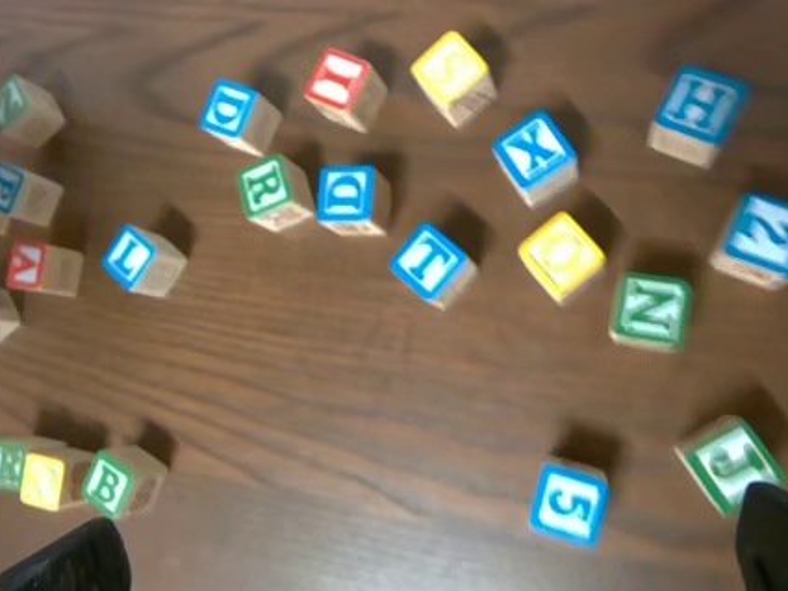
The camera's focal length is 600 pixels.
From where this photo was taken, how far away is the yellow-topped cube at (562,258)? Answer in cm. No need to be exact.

about 28 cm

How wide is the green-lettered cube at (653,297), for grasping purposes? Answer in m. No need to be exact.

about 0.03 m

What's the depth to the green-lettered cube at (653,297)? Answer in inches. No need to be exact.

about 11 in

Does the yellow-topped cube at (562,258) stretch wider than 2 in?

no

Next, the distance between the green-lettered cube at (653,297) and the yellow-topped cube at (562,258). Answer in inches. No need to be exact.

about 2 in

